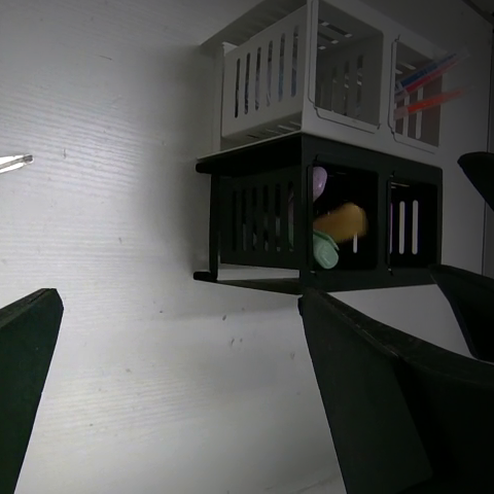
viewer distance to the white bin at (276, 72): 29.8 cm
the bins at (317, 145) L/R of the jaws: right
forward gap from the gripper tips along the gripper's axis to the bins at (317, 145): 14.7 cm
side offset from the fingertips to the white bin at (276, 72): right by 6.6 cm
